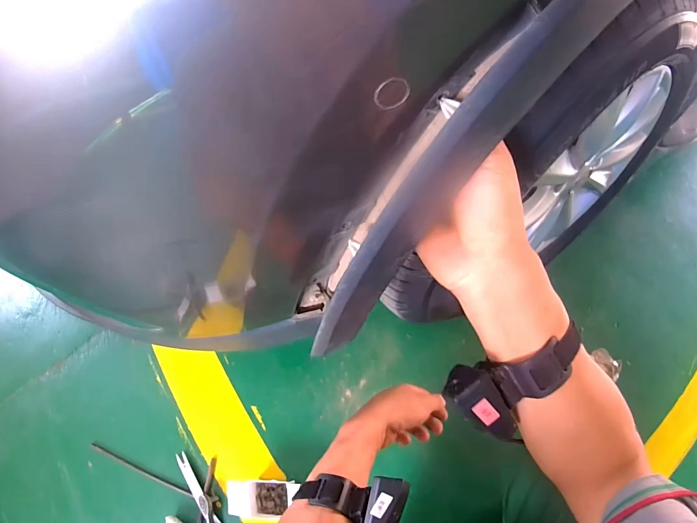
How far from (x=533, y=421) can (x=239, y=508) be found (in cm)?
54.6

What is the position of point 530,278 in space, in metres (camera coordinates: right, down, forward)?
(0.120, 0.011, 0.245)

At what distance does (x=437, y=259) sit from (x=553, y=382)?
0.12 m

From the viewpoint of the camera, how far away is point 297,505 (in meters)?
0.32

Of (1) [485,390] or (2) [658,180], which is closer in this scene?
(1) [485,390]

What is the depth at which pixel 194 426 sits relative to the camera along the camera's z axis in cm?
69.3

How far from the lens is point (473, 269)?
9.92 inches

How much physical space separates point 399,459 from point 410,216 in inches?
22.54

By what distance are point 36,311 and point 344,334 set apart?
2.995ft

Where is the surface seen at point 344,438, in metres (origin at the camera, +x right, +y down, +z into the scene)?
(-0.004, 0.178, 0.376)

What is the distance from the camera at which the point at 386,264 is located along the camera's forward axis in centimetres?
26.6

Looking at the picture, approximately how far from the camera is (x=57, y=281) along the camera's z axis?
18.21 inches

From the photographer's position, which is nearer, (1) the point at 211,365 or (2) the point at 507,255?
(2) the point at 507,255

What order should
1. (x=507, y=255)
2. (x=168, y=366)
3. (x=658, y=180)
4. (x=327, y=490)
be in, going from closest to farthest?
(x=507, y=255)
(x=327, y=490)
(x=168, y=366)
(x=658, y=180)

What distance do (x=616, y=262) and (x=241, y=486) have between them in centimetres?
92.6

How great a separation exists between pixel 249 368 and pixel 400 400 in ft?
1.38

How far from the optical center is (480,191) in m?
0.23

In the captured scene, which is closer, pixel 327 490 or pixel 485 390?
pixel 485 390

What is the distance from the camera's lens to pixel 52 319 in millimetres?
778

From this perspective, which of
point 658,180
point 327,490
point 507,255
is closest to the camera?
point 507,255

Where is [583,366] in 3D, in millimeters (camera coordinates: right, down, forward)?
(173, 78, 252)

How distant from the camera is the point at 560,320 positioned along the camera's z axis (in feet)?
0.83

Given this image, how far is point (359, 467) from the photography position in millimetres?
366
